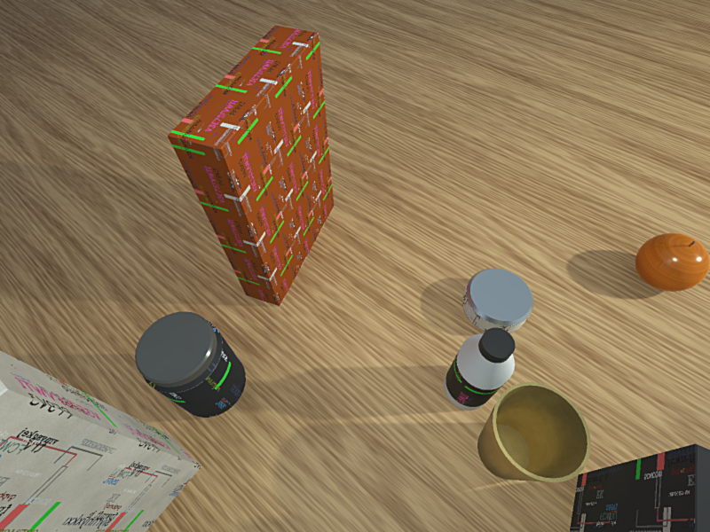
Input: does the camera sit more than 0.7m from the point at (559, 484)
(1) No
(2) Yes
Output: (1) No
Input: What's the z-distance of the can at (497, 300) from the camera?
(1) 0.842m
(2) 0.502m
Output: (2) 0.502m
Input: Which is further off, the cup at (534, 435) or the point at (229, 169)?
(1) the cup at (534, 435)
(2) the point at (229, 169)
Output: (1) the cup at (534, 435)
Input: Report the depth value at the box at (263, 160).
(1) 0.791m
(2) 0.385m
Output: (2) 0.385m
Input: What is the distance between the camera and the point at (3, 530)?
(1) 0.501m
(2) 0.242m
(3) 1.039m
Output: (2) 0.242m
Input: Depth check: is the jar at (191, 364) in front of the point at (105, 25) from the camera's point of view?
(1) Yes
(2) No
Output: (1) Yes
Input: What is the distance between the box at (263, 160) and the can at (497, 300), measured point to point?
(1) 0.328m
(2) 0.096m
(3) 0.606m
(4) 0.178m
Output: (1) 0.328m
